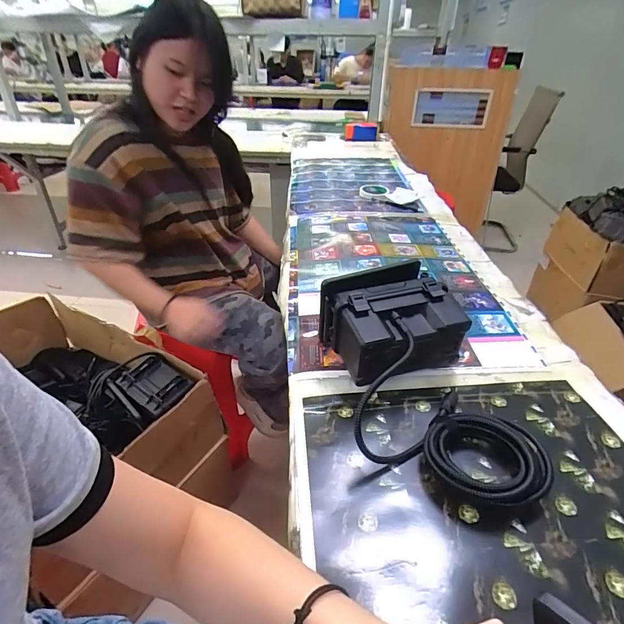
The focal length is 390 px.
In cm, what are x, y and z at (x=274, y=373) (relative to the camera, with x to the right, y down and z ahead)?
(-8.7, 14.4, 91.3)

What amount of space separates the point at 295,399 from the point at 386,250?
0.440 metres

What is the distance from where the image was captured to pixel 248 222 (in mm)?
1201

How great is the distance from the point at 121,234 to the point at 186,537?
0.712m

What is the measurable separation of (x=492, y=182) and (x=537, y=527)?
7.090ft

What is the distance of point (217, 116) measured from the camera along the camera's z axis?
1.016m

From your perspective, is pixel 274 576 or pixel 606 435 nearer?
pixel 274 576

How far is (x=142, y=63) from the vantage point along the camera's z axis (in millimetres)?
805

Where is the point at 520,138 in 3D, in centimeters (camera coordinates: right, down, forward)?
(109.4, -91.3, 206.2)

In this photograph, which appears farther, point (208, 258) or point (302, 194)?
point (302, 194)

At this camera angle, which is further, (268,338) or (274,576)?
(268,338)

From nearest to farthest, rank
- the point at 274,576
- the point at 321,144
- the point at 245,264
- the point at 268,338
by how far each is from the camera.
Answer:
the point at 274,576 → the point at 268,338 → the point at 245,264 → the point at 321,144

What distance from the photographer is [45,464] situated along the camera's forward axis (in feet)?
0.802

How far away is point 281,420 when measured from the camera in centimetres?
109.6

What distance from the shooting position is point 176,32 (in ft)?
2.573

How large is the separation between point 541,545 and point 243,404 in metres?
0.923

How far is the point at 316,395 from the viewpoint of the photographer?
1.756ft

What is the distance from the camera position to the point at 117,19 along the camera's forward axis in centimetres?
204.0

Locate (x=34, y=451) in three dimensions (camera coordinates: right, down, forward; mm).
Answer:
(-168, 84, 238)

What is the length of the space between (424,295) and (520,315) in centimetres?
24.3

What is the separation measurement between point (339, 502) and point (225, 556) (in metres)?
0.142

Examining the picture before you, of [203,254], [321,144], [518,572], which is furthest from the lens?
[321,144]

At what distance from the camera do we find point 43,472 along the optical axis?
0.243 metres
